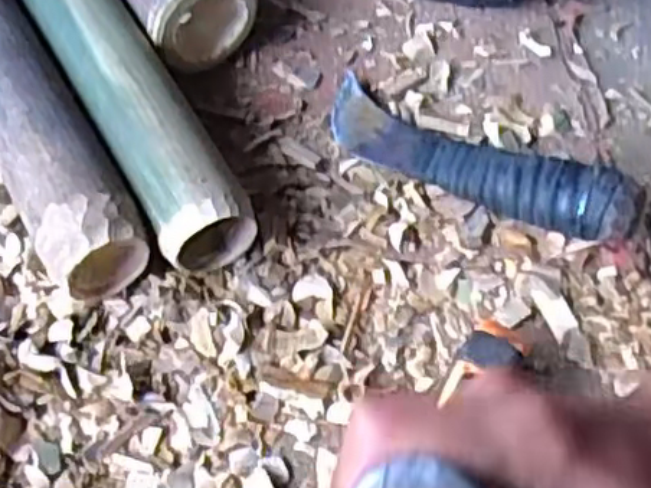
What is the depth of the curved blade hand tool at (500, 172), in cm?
56.0
